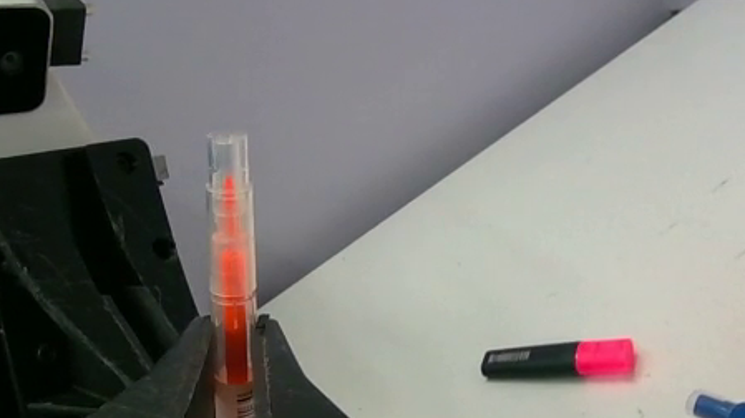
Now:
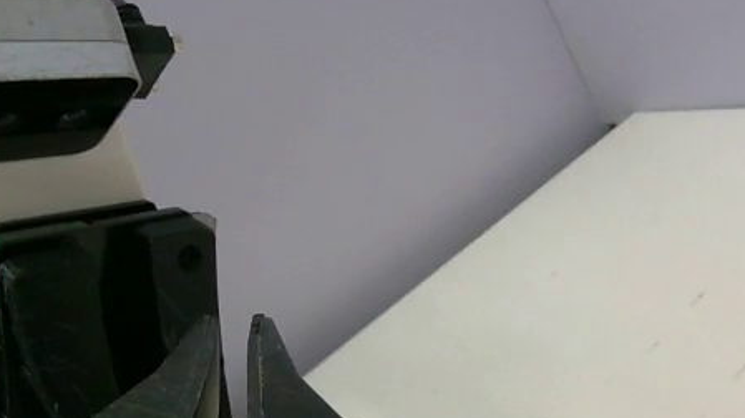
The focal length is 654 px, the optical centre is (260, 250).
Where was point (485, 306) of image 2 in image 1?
[518, 188]
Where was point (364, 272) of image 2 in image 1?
[407, 155]
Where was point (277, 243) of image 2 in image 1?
[325, 123]
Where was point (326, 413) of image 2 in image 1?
on the gripper
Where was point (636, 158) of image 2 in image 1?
[690, 48]
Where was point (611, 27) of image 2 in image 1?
out of view
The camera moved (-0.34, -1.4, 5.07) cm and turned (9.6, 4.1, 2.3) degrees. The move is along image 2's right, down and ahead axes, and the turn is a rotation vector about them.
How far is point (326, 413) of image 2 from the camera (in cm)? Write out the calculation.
In image 1: it moves with the camera, so can't triangulate
Depth ≈ 9.0 cm
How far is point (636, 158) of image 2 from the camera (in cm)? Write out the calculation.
In image 1: (690, 48)
Lens distortion: small
With the camera's turn undone = (690, 48) rotated by (-9.6, -4.1, -2.3) degrees = (606, 154)
Parallax in x = 606 - 636 = -30 px
Pixels from centre = 606 - 260 = 346 px
Depth = (focal length * move right - pixels from centre * move ahead) / parallax = (654 * (-0.34) - 346 * 5.07) / (-30) = (-222.36 - 1754.22) / (-30) = -1976.58 / (-30) = 65.9 cm
